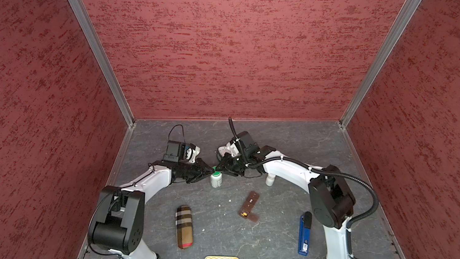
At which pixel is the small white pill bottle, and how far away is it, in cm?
(270, 179), 95.9 cm
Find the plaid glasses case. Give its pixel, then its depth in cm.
(184, 213), 87.9 cm
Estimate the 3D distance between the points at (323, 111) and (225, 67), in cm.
59.9
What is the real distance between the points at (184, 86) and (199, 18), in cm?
33.7
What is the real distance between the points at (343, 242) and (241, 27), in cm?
80.2
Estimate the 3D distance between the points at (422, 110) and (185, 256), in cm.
97.8
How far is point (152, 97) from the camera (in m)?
1.156
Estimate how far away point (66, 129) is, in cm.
78.3
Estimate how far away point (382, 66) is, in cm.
97.6
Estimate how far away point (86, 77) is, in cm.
89.4
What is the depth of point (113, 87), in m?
1.075
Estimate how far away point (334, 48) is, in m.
0.941
